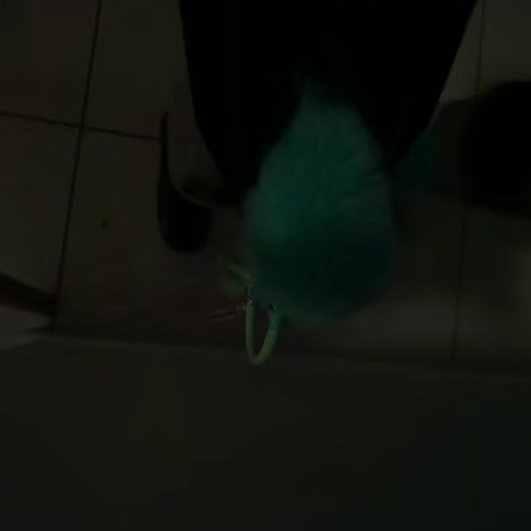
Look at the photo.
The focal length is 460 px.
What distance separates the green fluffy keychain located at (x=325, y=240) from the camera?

7.2 cm.

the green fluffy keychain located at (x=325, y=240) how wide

2.5 cm.

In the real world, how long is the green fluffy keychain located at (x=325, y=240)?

3.5 cm.

